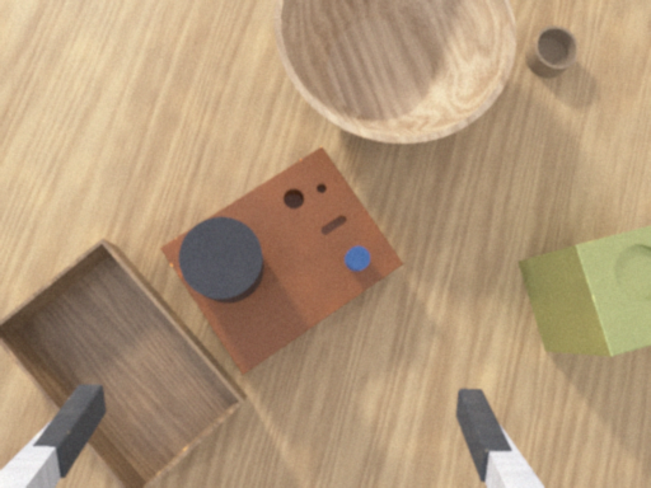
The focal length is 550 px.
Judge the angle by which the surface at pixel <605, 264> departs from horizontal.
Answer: 0°
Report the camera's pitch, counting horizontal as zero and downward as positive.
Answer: 80°
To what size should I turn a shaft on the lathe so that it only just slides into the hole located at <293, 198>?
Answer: 1.3 cm
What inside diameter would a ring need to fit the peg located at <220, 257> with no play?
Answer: 4.2 cm
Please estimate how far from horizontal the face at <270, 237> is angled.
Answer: 0°
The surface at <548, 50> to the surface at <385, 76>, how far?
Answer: 12.2 cm
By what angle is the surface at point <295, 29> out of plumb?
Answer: 29°
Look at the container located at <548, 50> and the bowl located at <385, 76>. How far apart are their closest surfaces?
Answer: 4.7 cm
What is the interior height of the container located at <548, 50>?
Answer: 1.2 cm
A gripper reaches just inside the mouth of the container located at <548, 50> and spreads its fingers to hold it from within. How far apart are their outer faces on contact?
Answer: 2.8 cm
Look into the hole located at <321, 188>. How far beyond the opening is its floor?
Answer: 0.9 cm
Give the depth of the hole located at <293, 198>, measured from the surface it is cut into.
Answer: 1.5 cm
